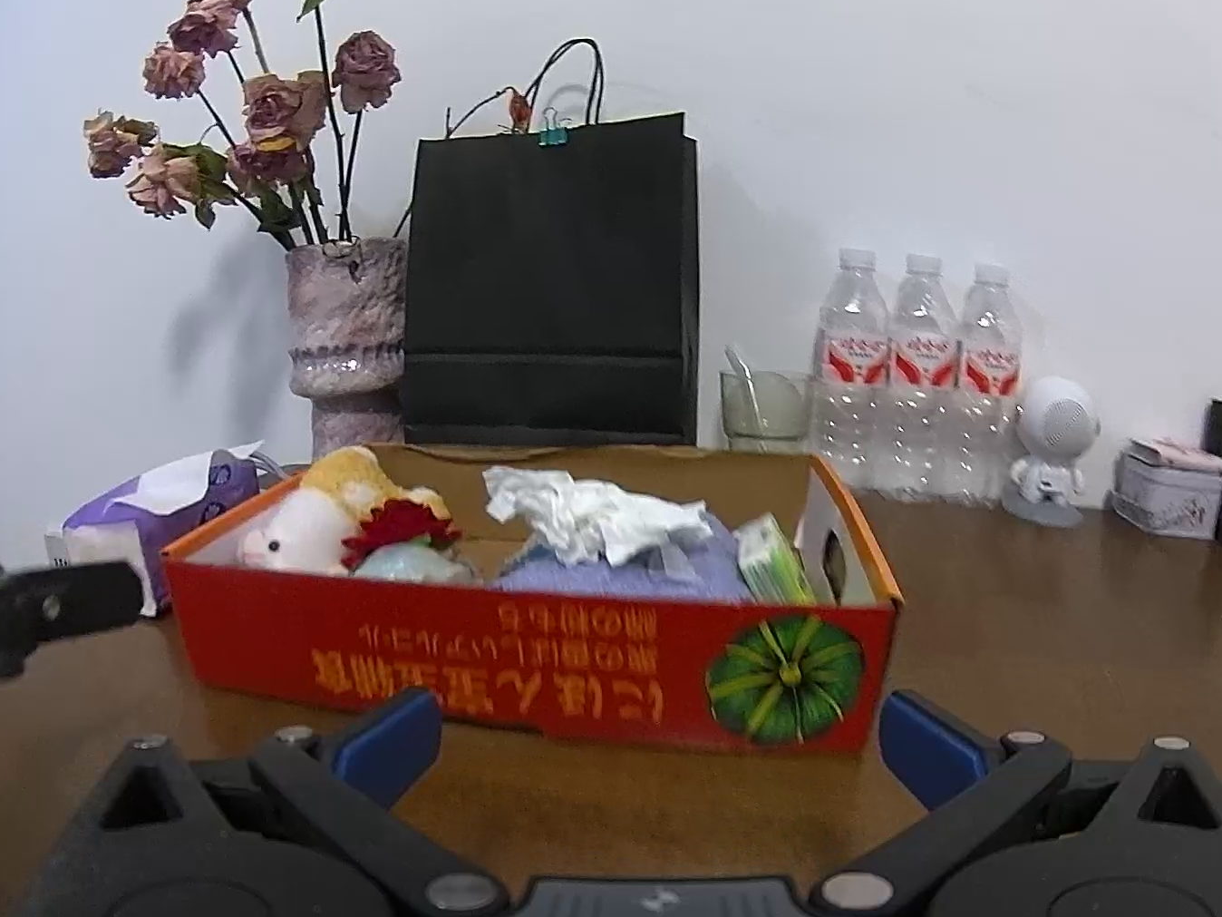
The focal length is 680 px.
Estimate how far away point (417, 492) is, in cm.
39.4
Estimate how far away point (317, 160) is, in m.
0.592
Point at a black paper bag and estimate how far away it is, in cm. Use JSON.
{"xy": [551, 263], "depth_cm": 51.9}
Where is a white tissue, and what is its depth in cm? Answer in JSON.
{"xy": [581, 521], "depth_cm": 30.3}
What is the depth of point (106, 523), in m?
0.325
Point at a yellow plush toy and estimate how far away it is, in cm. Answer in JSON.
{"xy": [344, 483], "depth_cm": 35.5}
